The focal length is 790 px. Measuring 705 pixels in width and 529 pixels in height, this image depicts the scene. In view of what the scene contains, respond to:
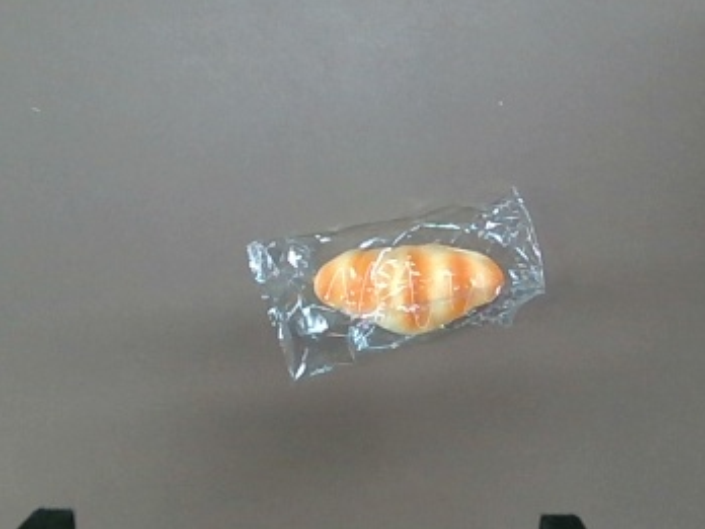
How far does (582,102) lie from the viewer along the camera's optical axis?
564 mm

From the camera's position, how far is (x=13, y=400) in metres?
0.601

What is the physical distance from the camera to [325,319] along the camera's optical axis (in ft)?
1.913

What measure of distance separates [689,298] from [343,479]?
0.969 ft

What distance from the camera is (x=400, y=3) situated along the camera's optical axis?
0.555 m

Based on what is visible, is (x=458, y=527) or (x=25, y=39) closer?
(x=25, y=39)

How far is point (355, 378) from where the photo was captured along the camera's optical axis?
597mm

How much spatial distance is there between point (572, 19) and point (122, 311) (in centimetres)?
39.2

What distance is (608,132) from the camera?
568 mm

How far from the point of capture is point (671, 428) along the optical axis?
1.977 ft

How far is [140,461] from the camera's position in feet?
1.994

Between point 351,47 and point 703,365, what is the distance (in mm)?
357

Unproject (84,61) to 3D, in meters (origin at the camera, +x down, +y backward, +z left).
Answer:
(-0.145, -0.555, 0.191)

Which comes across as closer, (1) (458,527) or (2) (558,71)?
(2) (558,71)

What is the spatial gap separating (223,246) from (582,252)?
0.264 meters

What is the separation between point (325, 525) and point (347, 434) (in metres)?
0.076

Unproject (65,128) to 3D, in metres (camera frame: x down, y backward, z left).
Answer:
(-0.098, -0.564, 0.206)

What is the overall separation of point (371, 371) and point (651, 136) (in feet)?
0.884

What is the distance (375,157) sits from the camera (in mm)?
566

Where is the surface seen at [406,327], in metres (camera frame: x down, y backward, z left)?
(0.045, -0.576, -0.039)
